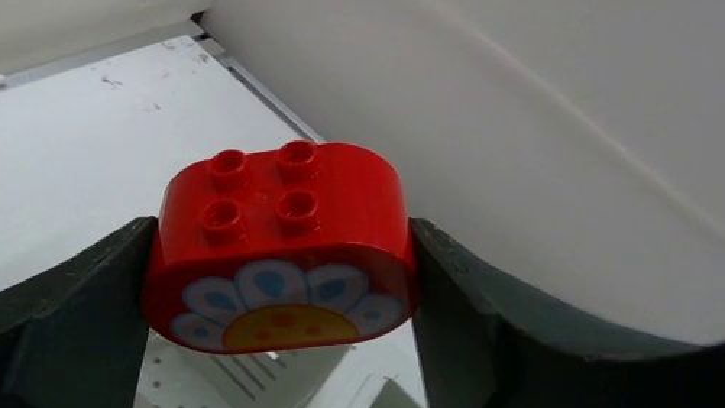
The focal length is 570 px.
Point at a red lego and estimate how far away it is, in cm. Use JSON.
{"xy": [282, 251], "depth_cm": 11.1}
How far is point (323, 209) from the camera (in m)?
0.117
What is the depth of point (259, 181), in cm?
12.6
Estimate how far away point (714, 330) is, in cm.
43.8
